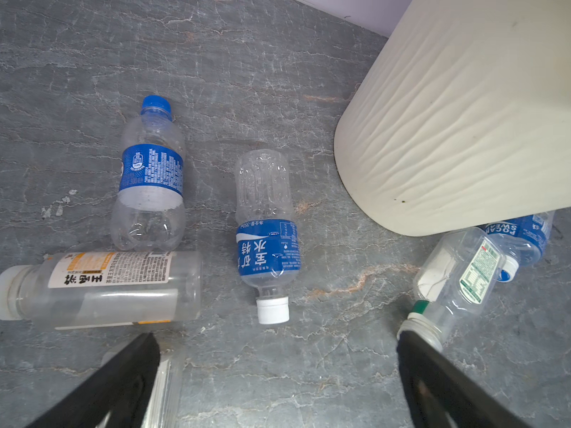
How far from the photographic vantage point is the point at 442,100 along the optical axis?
0.621 feet

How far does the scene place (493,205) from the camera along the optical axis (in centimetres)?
22.3

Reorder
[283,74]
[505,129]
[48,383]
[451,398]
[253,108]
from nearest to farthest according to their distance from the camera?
[451,398] → [505,129] → [48,383] → [253,108] → [283,74]

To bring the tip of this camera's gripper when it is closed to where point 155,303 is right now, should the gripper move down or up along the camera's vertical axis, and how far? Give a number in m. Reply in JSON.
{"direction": "down", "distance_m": 0.019}

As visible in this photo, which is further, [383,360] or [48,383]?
[383,360]

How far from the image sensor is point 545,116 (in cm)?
15.0

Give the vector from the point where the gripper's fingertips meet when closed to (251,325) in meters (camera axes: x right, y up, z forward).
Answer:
(-0.031, -0.061, 0.163)

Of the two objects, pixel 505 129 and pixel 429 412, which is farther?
pixel 505 129

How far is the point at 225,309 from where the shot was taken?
254 mm

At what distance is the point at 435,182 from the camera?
23.1cm

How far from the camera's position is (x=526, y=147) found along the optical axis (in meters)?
0.17

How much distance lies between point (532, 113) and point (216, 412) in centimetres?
32.6

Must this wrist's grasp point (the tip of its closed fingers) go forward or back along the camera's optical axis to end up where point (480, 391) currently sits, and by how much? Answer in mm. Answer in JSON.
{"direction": "back", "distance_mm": 25}

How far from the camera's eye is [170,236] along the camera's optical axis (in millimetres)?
214

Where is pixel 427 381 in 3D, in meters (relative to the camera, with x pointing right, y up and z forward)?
(0.045, -0.049, 0.079)

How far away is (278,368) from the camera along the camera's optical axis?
253 millimetres

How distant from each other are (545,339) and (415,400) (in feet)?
1.46

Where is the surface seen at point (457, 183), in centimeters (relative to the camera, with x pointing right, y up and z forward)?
(14.9, 2.5, 21.9)

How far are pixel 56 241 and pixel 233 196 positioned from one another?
182 mm

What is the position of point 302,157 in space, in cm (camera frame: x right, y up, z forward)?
(2.3, 7.3, 33.6)

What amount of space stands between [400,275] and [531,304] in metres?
0.23

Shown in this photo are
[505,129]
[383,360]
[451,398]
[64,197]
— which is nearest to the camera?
[451,398]

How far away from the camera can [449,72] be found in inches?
7.03

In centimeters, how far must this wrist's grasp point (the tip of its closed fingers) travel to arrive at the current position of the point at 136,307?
14.9

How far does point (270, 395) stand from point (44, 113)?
377mm

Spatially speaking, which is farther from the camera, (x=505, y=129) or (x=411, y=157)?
(x=411, y=157)

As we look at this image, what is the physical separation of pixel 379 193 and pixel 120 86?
0.34 meters
